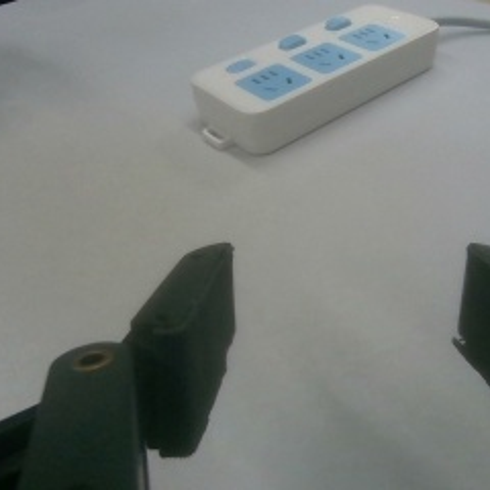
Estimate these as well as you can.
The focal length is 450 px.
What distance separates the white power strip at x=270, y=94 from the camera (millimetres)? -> About 249 millimetres.
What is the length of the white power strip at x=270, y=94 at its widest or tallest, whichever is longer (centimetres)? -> I make the white power strip at x=270, y=94 about 17.1 centimetres.
